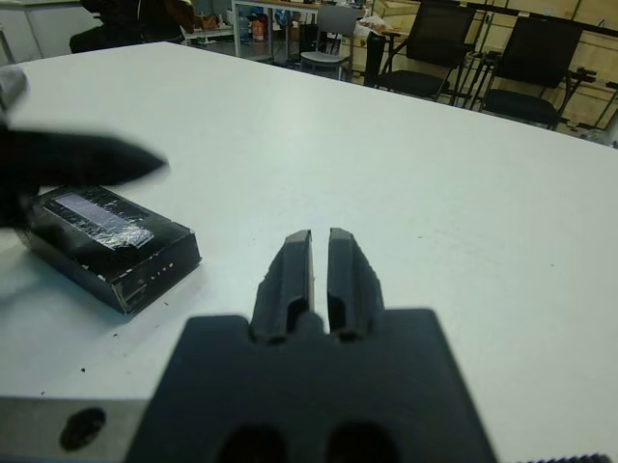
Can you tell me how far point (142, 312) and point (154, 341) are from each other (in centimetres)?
2.4

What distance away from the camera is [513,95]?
1821mm

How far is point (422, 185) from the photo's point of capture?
29.9 cm

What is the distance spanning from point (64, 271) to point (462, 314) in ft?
0.817

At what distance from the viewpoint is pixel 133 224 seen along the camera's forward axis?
0.175 metres

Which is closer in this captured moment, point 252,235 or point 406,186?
point 252,235

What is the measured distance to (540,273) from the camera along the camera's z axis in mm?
214

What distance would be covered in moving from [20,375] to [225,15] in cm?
471.9

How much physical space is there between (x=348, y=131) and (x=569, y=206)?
26.7 centimetres

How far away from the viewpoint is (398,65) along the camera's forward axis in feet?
7.391

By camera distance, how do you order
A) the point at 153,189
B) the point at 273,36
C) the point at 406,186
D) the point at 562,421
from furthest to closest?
the point at 273,36 → the point at 406,186 → the point at 153,189 → the point at 562,421

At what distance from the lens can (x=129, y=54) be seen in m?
0.641

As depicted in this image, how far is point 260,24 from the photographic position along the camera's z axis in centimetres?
344.5

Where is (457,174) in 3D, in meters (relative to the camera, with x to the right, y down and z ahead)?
(0.157, -0.083, 0.324)

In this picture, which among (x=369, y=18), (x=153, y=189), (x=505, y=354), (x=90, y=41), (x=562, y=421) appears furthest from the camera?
(x=369, y=18)

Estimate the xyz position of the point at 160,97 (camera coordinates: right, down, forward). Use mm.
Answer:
(-244, -231, 440)

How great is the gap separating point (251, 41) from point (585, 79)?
3.500 meters

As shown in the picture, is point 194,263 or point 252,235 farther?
point 252,235

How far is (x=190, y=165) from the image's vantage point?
295 mm

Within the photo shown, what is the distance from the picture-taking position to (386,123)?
1.395ft

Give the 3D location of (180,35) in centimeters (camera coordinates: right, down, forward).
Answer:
(-90.4, -138.7, 184.7)

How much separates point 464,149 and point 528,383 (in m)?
0.310
